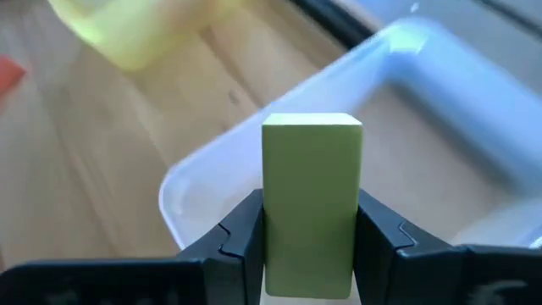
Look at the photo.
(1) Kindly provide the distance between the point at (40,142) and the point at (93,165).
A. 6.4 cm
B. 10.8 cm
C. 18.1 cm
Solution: A
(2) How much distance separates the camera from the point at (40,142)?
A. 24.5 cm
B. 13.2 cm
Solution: A
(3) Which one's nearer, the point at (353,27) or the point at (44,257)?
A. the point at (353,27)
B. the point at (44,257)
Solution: B
